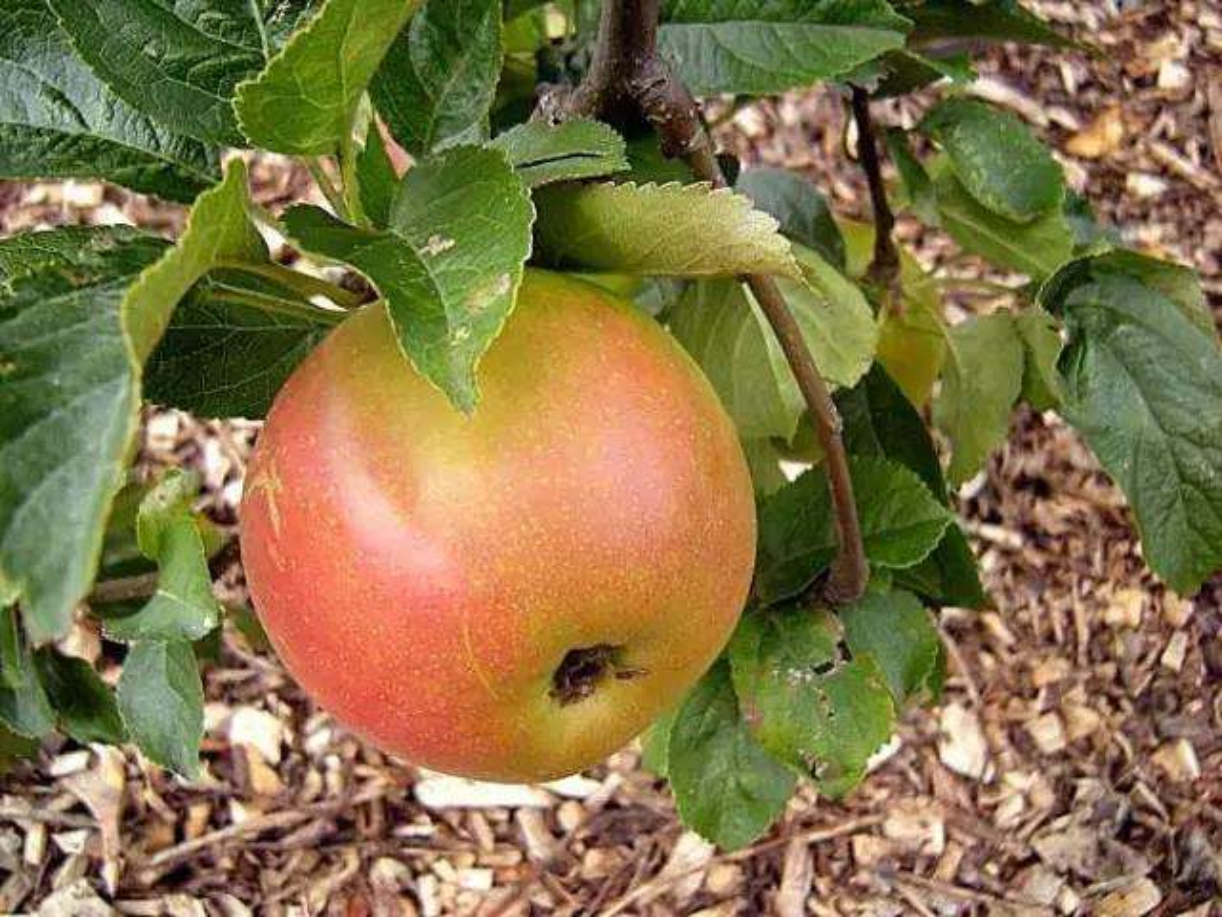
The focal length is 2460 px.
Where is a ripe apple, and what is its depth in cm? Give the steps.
Position in the image: (501, 535)
Opposite edges: (252, 589), (749, 482)
Apparent span = sqrt((749 - 252)^2 + (589 - 482)^2) = 508 px
Real span: about 7.8 cm
Depth = focal length * real span / apparent span = 2460 * 7.8 / 508 = 37.8 cm
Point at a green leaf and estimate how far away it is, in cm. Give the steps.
Position in the image: (440, 260)
Opposite edges: (436, 155), (455, 405)
Apparent span = sqrt((455 - 436)^2 + (405 - 155)^2) = 251 px
Real span: about 3.7 cm
Depth = focal length * real span / apparent span = 2460 * 3.7 / 251 = 36.3 cm
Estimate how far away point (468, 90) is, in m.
0.41
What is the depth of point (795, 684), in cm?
46.9
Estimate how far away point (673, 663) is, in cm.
39.5
